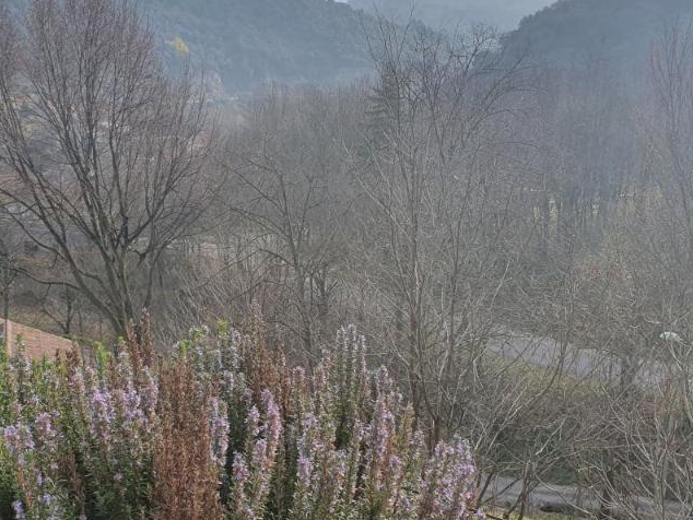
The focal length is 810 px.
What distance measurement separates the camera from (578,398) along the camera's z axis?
13412mm

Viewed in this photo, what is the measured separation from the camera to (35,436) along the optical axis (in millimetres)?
3763

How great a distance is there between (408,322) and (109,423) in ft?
23.6

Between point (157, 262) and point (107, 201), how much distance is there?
2923mm

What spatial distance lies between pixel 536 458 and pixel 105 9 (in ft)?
32.9

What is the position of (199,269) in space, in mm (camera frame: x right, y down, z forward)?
(-3736, 235, 20233)

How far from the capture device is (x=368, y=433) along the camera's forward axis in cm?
429

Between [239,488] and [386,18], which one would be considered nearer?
[239,488]

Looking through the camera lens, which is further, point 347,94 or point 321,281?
point 347,94

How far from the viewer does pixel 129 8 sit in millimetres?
14939

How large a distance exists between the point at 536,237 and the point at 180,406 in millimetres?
17943

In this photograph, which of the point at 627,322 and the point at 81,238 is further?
the point at 81,238

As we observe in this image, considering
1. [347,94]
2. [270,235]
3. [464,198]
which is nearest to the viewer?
[464,198]

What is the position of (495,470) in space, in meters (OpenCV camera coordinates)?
(1.91, 2.73, 10.52)

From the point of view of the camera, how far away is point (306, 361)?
9.94 metres

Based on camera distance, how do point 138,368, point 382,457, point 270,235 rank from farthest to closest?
point 270,235
point 138,368
point 382,457

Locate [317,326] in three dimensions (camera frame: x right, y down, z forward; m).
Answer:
(-0.53, 1.17, 14.20)

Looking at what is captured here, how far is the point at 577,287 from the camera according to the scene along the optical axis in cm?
1442

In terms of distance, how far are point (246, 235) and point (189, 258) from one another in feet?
6.20

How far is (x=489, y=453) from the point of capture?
10.1 m

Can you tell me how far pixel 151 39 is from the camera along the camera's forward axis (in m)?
15.6

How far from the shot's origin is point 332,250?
17287mm

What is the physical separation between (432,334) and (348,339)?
4759 mm
